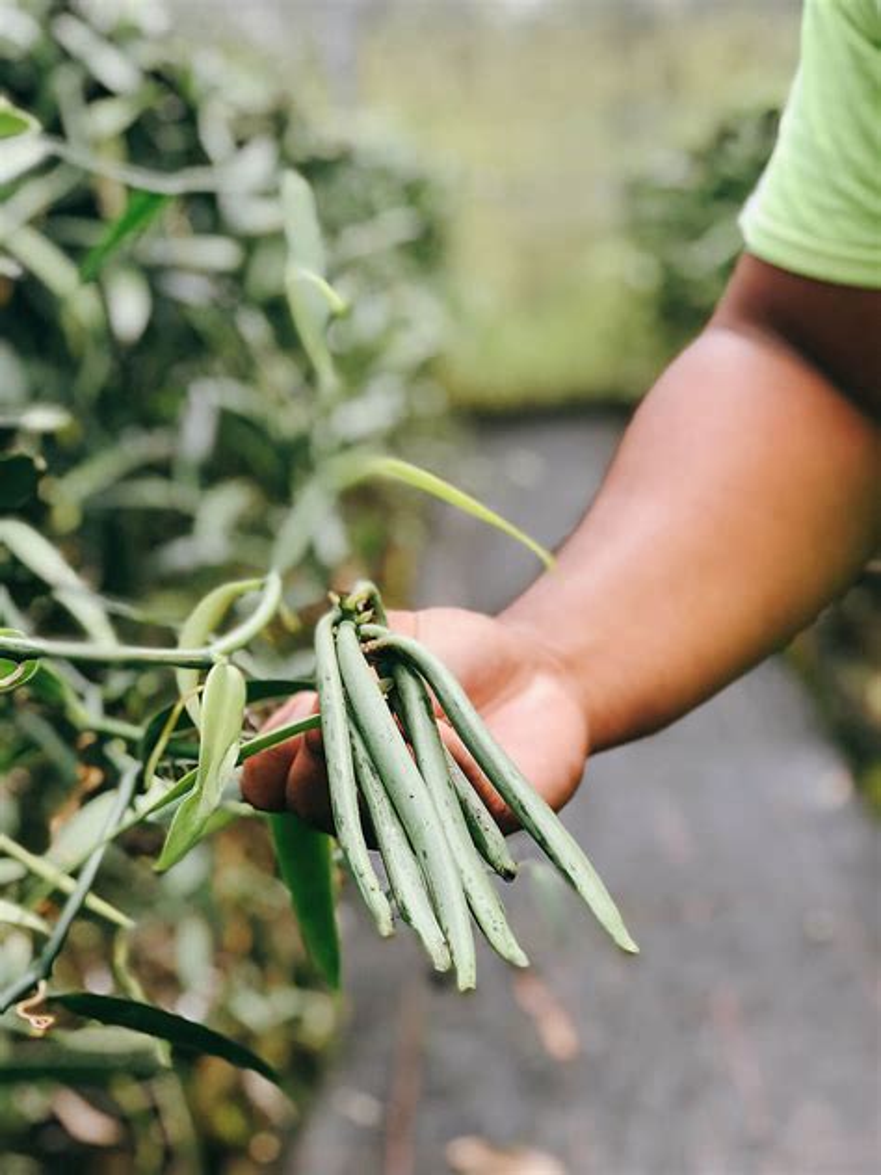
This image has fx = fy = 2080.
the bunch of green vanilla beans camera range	82.7 centimetres.
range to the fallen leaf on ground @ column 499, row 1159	207.3 centimetres.
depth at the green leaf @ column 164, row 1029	92.3 centimetres.
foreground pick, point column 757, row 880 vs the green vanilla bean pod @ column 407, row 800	The green vanilla bean pod @ column 407, row 800.
